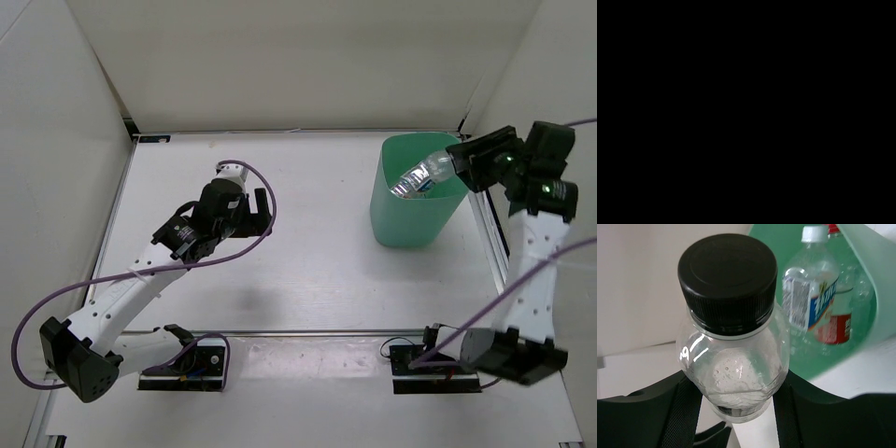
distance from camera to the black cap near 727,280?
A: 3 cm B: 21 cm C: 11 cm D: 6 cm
D
